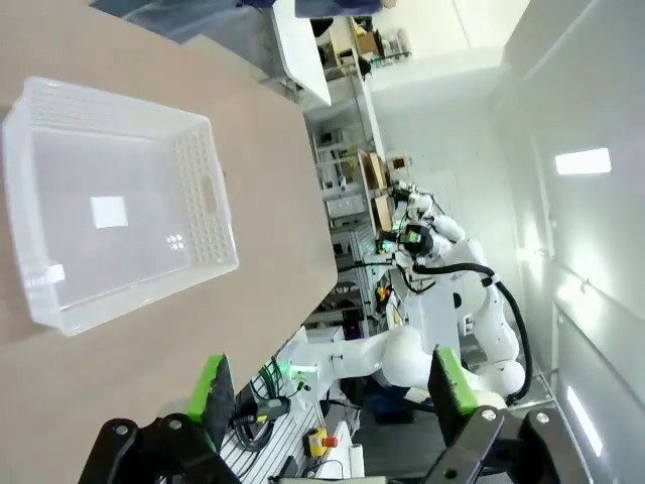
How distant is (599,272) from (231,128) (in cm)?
316.3

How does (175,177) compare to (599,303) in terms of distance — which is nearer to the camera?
(175,177)

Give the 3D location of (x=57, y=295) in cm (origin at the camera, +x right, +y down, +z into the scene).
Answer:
(-25.3, 4.7, 28.4)

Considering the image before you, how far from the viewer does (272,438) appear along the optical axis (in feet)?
2.808

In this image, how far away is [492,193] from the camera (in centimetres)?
470.1

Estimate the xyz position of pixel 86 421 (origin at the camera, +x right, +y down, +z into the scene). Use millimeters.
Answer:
(-233, 173, 278)

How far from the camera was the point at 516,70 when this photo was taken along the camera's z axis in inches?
131.58

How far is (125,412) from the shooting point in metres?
0.329

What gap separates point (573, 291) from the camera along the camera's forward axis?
3.046m

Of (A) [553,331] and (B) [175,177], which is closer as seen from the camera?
(B) [175,177]

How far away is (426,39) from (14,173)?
473.9 centimetres

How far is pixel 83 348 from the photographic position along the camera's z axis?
0.985ft

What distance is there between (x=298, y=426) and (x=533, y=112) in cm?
381.1

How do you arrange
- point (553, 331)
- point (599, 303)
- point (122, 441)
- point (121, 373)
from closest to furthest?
point (122, 441)
point (121, 373)
point (599, 303)
point (553, 331)

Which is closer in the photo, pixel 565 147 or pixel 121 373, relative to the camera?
pixel 121 373

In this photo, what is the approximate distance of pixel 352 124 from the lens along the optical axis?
14.351ft

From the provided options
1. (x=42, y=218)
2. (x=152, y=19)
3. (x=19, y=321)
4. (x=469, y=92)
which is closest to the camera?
(x=19, y=321)

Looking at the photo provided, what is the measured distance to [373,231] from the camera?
267.1 centimetres

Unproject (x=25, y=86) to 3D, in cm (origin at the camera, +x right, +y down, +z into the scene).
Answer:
(-23.4, -12.7, 19.8)

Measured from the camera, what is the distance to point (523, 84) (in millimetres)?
3289

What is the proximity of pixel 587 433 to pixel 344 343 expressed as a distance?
332.2cm

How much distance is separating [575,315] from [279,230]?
11.638 feet

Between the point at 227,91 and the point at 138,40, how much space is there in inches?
9.84
